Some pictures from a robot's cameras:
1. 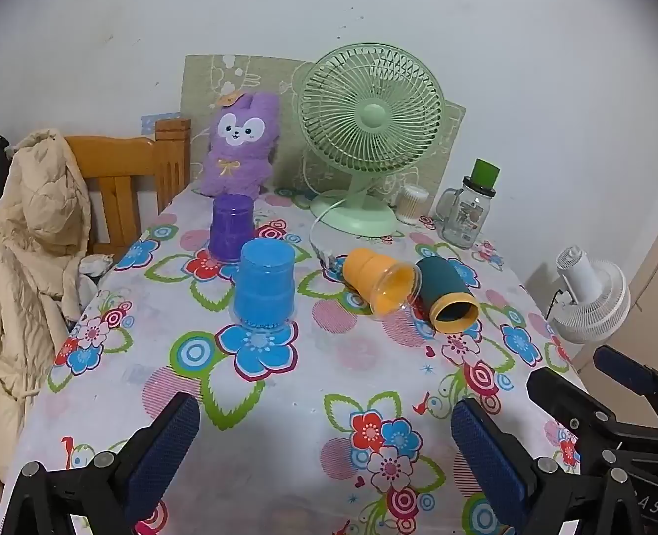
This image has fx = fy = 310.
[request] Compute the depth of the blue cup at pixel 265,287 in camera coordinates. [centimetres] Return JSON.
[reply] {"result_cm": 28.5}
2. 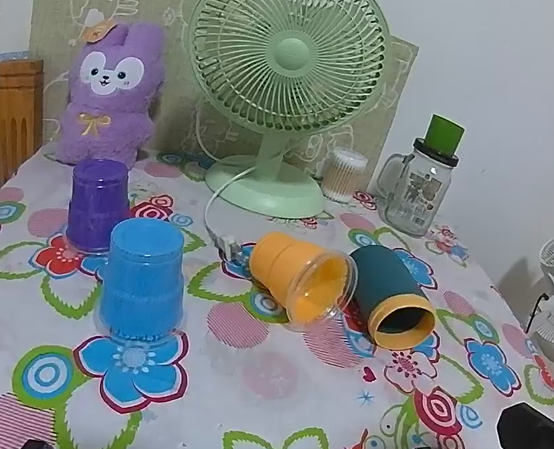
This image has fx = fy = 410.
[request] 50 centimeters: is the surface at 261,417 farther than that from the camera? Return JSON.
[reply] {"result": false}
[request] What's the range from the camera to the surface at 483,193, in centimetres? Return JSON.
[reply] {"result_cm": 77.8}
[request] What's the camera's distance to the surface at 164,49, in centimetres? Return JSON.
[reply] {"result_cm": 57.3}
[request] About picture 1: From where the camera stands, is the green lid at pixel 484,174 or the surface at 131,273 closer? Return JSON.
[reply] {"result": "surface at 131,273"}
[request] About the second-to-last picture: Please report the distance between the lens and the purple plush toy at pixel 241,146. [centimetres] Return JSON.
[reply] {"result_cm": 50.9}
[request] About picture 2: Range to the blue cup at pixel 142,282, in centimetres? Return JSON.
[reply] {"result_cm": 27.0}
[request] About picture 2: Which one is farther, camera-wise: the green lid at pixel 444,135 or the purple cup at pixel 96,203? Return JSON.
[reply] {"result": "green lid"}
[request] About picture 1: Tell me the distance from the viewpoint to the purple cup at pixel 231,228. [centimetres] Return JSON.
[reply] {"result_cm": 36.7}
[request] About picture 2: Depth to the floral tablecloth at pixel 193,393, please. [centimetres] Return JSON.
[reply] {"result_cm": 26.5}
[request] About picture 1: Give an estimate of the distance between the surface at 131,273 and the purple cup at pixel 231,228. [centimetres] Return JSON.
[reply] {"result_cm": 14.9}
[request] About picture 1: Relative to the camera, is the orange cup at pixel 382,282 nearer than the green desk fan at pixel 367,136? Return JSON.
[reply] {"result": true}
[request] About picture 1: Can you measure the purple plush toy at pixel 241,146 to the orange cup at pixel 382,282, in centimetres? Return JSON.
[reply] {"result_cm": 36.7}
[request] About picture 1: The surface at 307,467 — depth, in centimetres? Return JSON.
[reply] {"result_cm": 20.0}
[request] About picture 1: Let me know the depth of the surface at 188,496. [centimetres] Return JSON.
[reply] {"result_cm": 15.7}
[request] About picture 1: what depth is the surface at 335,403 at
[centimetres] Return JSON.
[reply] {"result_cm": 25.6}
